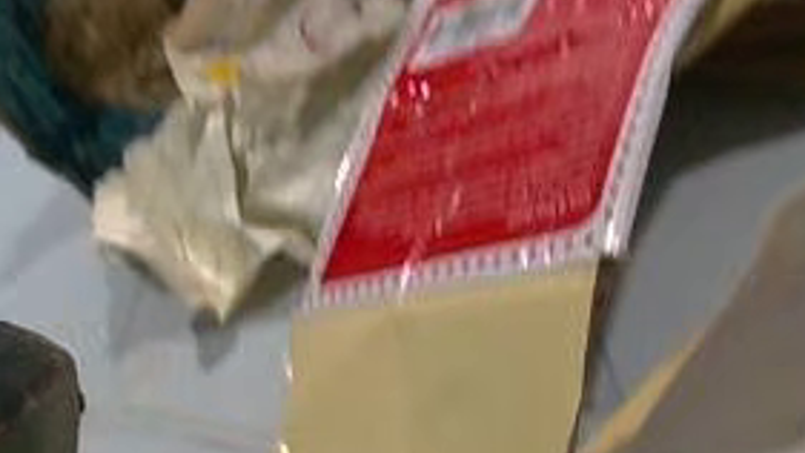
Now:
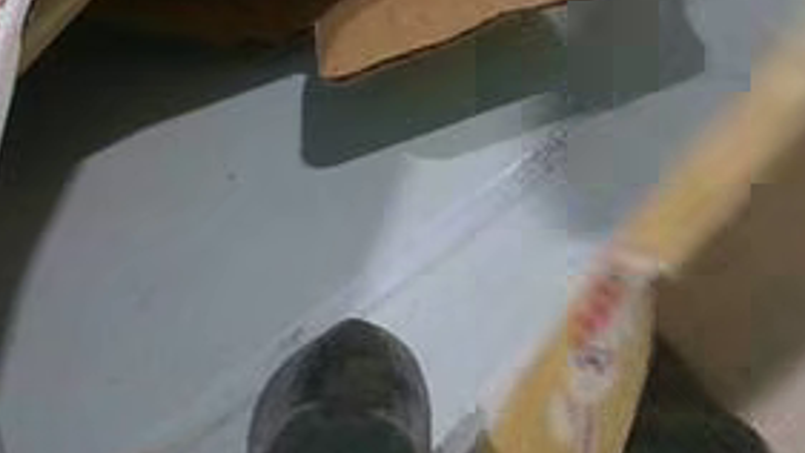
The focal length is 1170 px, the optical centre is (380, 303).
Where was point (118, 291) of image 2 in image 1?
[706, 274]
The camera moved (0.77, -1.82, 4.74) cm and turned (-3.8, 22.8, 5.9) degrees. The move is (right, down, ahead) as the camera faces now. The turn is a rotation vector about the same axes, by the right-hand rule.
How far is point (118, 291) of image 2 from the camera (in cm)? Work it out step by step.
In image 1: (706, 274)
Lens distortion: small
Without the rotation = (706, 274) rotated by (3.8, -22.8, -5.9) degrees = (224, 188)
Parallax in x = 224 - 118 = 106 px
Pixels from centre = 224 - 380 = -156 px
Depth = (focal length * move right - pixels from centre * move ahead) / parallax = (1170 * 0.77 - (-156) * 4.74) / 106 = (900.9 - (-739.44)) / 106 = 1640.34 / 106 = 15.5 cm
